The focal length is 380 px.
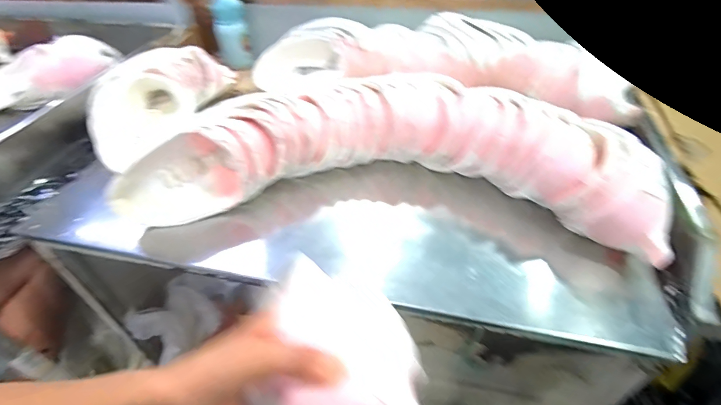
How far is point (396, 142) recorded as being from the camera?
2.157 feet

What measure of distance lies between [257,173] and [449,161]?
0.320m

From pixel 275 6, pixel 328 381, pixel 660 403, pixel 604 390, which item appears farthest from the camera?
pixel 275 6

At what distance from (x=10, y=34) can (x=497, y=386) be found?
152.8 cm

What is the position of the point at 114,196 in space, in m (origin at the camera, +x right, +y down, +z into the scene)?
(-0.377, -0.009, 0.578)

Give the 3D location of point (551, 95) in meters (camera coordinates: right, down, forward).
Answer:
(0.379, -0.212, 0.750)

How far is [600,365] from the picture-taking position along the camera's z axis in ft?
1.618

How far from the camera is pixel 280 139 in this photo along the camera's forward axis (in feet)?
2.008

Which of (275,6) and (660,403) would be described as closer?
(660,403)

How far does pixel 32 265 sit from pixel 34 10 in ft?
2.595

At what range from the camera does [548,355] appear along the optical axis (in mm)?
511

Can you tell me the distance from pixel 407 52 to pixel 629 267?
0.573 m

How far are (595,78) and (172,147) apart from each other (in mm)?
732

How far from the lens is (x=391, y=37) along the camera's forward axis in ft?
2.767

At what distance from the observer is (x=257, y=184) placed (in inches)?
24.70

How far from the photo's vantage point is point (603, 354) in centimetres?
47.2

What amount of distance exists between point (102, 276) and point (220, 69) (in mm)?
547

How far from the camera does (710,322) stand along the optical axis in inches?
17.56

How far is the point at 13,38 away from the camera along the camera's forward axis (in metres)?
1.091

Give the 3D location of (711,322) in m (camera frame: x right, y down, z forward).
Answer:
(0.414, 0.141, 0.445)

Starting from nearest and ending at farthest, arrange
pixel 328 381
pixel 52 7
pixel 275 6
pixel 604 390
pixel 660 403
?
pixel 328 381 → pixel 604 390 → pixel 660 403 → pixel 275 6 → pixel 52 7

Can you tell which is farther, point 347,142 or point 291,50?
point 291,50

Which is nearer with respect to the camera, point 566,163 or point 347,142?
point 566,163
